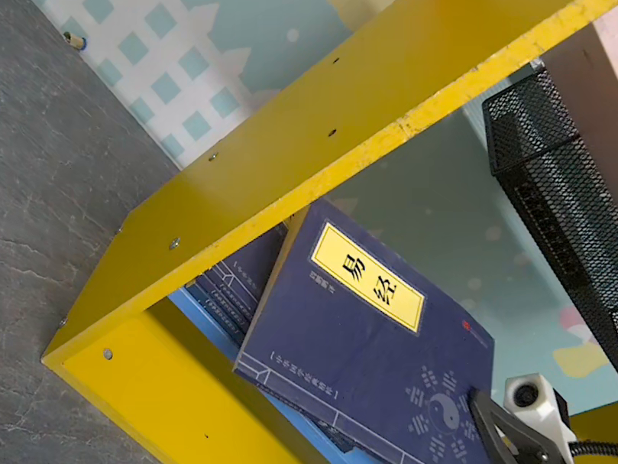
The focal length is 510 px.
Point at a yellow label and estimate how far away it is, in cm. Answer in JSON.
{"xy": [368, 277], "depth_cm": 36.2}
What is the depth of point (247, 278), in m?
0.344
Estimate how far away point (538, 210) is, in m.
0.498
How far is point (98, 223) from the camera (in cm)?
51.4
